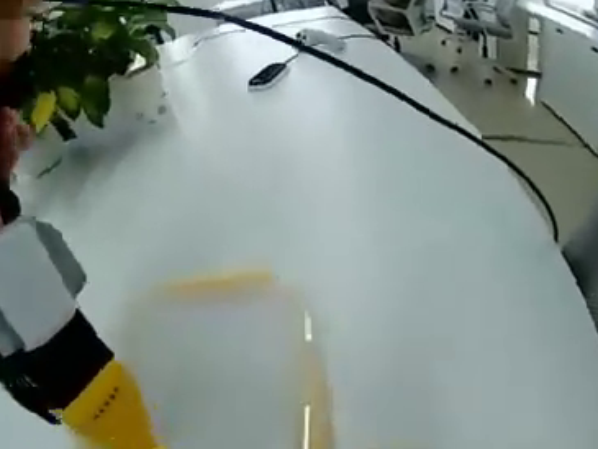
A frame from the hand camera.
For this image, determine the depth of the point at <169, 361>. Roughly is fine.

23 centimeters

So is the point at <35, 115> further from the camera than 70 centimeters, would you say?

No

How far does the point at <115, 421> lie from the point of view of this shot? Roughly is fine.

8 centimeters

Tell me which of the point at <425, 120> and the point at <448, 285> is more distant from the lens.

The point at <425, 120>

What distance separates the point at <543, 164> from the camera? Roughly is fine.

165 centimeters

Estimate how far from the lens the point at <331, 254> is. Roughly is fine.

28 centimeters

Distance, the point at <425, 120> to the point at <169, 361>? Roughly is fine.

42 centimeters

